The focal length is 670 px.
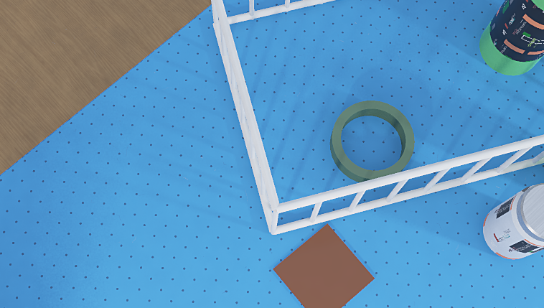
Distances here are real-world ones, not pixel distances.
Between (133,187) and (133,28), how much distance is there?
904mm

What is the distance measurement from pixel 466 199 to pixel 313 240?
0.189 metres

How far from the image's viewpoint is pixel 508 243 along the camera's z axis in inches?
28.23

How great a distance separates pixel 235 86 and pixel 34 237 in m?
0.286

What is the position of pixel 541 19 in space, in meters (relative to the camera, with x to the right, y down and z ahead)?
(0.286, -0.142, 0.710)

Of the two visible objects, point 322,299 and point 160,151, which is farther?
point 160,151

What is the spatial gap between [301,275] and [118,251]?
20.7cm

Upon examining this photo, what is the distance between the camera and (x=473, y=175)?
78.8cm

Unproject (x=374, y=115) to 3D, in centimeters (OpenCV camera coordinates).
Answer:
(12.5, -4.6, 81.6)

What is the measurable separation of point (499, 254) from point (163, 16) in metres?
1.096

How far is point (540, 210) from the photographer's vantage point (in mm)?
667

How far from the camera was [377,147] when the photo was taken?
0.806 meters

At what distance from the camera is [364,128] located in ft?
2.666

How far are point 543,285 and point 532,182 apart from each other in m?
0.121

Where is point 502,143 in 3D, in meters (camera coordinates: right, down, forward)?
(0.279, -0.012, 0.811)

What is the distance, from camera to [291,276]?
756 mm

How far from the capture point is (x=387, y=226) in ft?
2.551

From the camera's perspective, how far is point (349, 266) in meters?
0.760

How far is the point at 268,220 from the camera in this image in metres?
0.767
